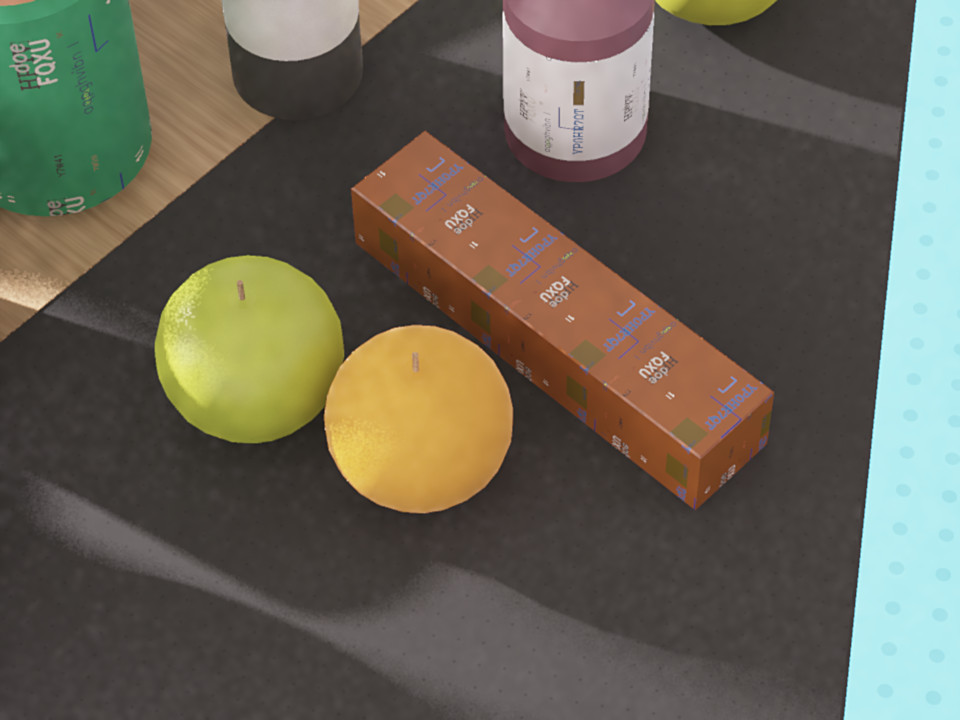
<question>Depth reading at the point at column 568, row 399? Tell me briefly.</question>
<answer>Looks like 1077 mm.</answer>
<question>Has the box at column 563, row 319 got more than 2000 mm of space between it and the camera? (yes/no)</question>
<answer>no</answer>
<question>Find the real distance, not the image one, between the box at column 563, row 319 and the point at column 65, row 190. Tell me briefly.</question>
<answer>Approximately 229 mm.</answer>
